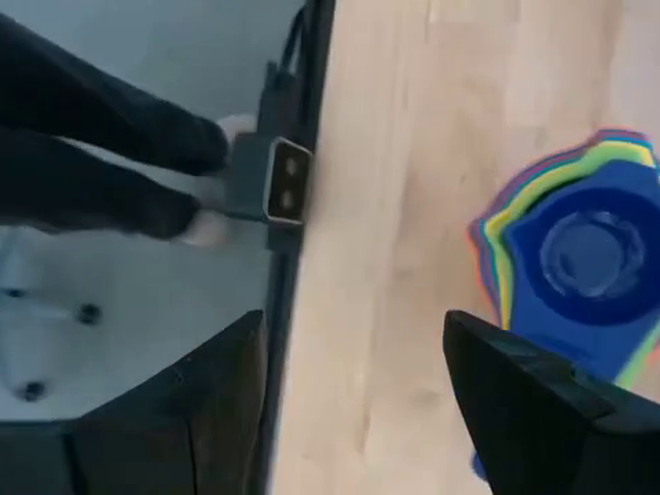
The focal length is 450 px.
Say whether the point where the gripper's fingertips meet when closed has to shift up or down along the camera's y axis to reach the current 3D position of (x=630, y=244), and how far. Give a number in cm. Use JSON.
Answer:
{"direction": "up", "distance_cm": 2.0}

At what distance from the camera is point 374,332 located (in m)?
0.260

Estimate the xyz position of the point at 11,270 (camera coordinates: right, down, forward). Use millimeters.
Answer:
(-1097, 78, 1500)

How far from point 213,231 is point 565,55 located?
1064 mm

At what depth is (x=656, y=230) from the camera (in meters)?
0.155

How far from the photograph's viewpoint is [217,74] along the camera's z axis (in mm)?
1256

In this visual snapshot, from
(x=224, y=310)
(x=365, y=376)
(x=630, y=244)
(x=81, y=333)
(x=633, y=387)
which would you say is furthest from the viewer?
(x=81, y=333)

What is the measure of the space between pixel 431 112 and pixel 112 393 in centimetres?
142.6

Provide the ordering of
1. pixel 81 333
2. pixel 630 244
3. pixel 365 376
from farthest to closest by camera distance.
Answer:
1. pixel 81 333
2. pixel 365 376
3. pixel 630 244

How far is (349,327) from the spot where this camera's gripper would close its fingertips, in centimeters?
15.9

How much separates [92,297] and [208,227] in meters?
0.513

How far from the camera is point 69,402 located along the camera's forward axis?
1418 mm

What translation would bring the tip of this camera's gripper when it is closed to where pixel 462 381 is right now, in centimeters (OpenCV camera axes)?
(2.0, 1.0, -1.3)

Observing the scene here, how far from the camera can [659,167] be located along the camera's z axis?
15.7 cm

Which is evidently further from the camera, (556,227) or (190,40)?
(190,40)

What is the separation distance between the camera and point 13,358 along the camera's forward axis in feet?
4.938

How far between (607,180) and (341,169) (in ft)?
0.472

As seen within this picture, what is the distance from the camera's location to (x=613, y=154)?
15.8 cm

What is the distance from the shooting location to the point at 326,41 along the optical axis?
0.887 feet

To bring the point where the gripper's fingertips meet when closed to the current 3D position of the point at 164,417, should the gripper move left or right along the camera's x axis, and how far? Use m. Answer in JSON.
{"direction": "left", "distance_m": 0.030}

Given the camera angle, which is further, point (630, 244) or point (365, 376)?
point (365, 376)

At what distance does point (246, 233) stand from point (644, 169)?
109.8cm

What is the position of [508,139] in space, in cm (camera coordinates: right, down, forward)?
(9.3, -5.7, 23.6)

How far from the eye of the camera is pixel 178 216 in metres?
1.105

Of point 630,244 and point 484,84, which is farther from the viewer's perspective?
point 484,84

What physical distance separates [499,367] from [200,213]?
45.63 inches

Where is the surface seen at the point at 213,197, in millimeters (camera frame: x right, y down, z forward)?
(-324, -139, 1238)
